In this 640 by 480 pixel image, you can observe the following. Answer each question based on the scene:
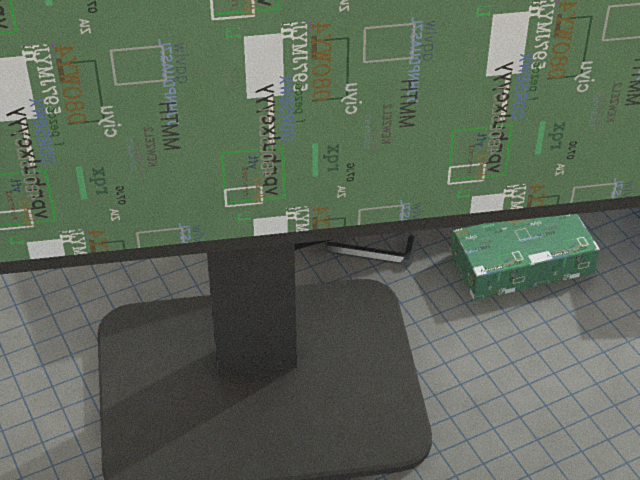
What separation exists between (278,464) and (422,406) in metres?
0.11

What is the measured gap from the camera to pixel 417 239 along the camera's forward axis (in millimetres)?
1000

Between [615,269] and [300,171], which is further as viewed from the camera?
[615,269]

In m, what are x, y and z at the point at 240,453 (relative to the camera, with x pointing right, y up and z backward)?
(-0.052, -0.141, -0.847)

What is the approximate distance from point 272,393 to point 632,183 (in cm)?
28.0

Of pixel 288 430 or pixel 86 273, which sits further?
pixel 86 273

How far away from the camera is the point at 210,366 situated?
0.90m

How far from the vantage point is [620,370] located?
35.77 inches

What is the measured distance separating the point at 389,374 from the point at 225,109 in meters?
0.27

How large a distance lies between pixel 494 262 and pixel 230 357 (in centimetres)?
21.1

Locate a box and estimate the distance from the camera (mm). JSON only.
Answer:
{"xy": [522, 254], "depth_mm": 951}

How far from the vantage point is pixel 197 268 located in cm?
97.8

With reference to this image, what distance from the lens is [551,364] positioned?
2.993 feet

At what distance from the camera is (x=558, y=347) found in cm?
92.3

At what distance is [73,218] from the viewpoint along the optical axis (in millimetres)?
753

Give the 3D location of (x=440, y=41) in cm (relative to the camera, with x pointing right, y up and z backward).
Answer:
(6.6, 10.8, -70.0)

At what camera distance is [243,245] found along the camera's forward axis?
31.10 inches

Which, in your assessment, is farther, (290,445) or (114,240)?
(290,445)
